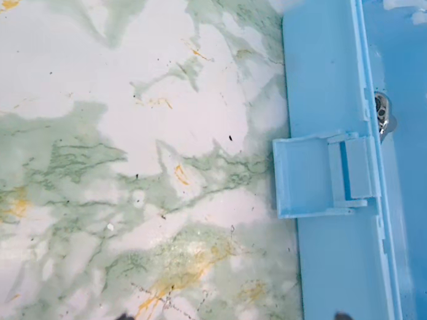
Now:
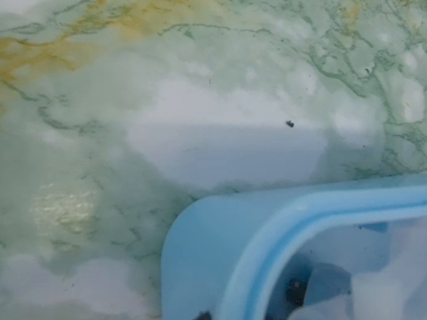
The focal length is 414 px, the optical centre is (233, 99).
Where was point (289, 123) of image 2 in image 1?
hidden
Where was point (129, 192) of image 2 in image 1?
[260, 6]
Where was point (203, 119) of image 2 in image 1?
out of view
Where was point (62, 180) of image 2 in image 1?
out of view
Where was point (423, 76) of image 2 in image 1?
hidden
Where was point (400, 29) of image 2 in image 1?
out of view
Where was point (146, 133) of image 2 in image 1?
out of view
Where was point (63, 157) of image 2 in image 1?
out of view
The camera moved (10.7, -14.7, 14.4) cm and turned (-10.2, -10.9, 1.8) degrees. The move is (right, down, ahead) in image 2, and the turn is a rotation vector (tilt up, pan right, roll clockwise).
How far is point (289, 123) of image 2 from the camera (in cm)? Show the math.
Match in image 1: hidden, so can't triangulate
Depth by eye ≈ 16.9 cm
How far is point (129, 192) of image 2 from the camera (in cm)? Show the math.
Match in image 1: (260, 6)
Lens distortion: small, but non-square pixels can throw off triangulation
Depth by eye ≈ 13.6 cm
